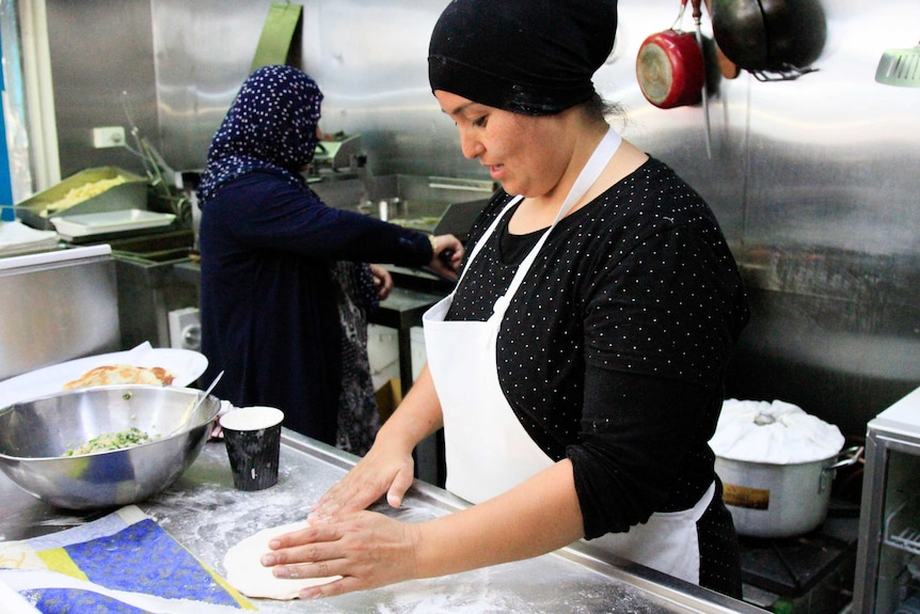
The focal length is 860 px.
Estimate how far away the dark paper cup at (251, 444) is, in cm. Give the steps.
Edge pixels: (251, 406), (251, 492)
True size: about 14.0 cm
Size in the image = 492 - 406 = 86 px
Distance from the camera = focal length * true size / size in the image = 860 * 14.0 / 86 = 140.0 cm
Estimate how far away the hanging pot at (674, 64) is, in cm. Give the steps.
Edge pixels: (670, 29), (670, 109)
True size: about 25.5 cm
Size in the image = 109 - 29 = 80 px
Distance from the camera = focal length * true size / size in the image = 860 * 25.5 / 80 = 274.1 cm
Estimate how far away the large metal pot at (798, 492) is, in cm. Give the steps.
Edge pixels: (716, 468), (862, 459)
True size: about 38.2 cm
Size in the image = sqrt((862 - 716)^2 + (468 - 459)^2) = 146 px
Distance from the camera = focal length * true size / size in the image = 860 * 38.2 / 146 = 225.0 cm
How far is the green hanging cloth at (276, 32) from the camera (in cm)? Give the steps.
Edge pixels: (301, 5), (249, 71)
True size: about 41.9 cm
Size in the image = sqrt((301 - 249)^2 + (71 - 5)^2) = 84 px
Distance from the camera = focal length * true size / size in the image = 860 * 41.9 / 84 = 429.0 cm
